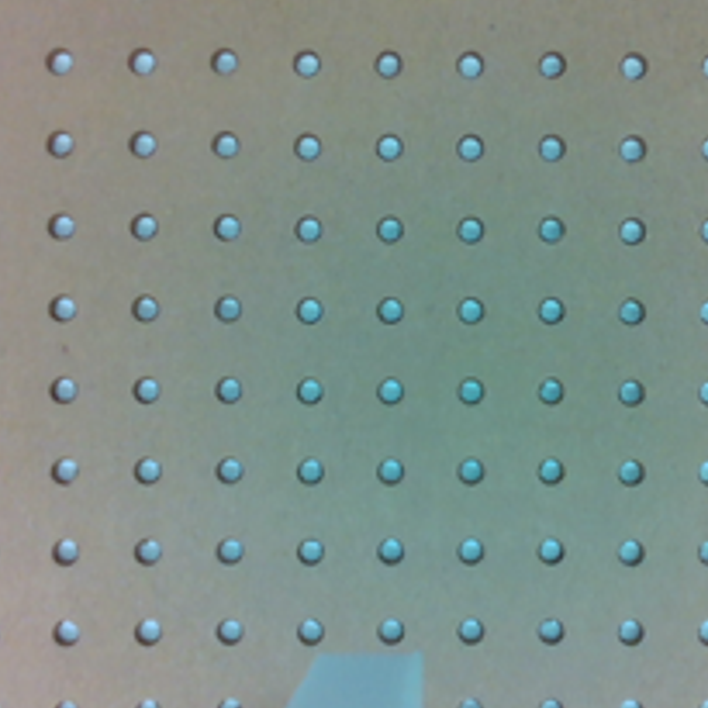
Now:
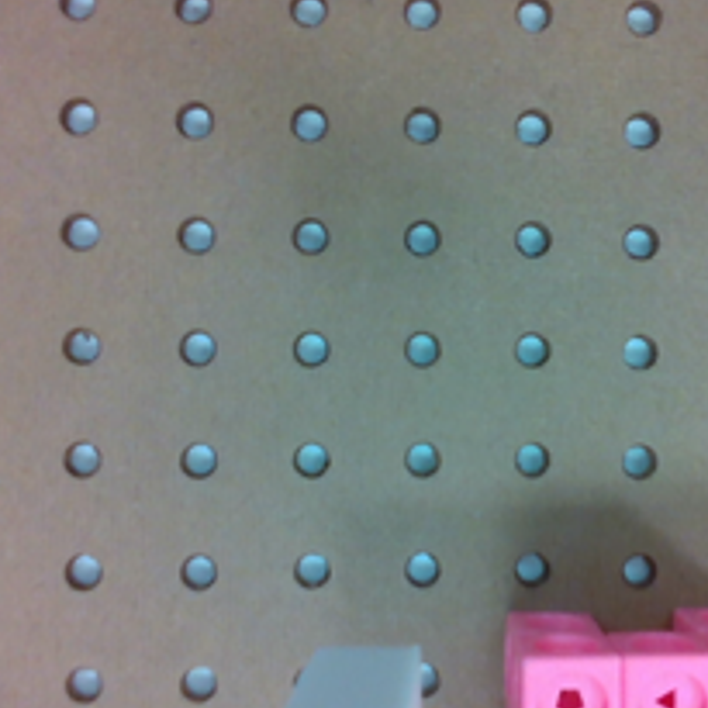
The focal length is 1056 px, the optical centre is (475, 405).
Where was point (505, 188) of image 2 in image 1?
out of view
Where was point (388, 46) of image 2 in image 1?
out of view
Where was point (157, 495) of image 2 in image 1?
out of view
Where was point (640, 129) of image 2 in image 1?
out of view
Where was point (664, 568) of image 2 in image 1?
out of view
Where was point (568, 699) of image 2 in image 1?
out of view
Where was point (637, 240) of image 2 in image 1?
out of view
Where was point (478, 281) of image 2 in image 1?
out of view
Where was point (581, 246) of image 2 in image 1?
out of view
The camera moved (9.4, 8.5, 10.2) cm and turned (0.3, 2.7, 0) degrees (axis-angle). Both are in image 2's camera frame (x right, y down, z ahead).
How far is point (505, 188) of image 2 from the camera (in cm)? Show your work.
In image 1: out of view, so can't triangulate
Estimated depth ≈ 23.0 cm
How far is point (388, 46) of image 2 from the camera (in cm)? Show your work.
In image 1: out of view, so can't triangulate
Estimated depth ≈ 22.9 cm
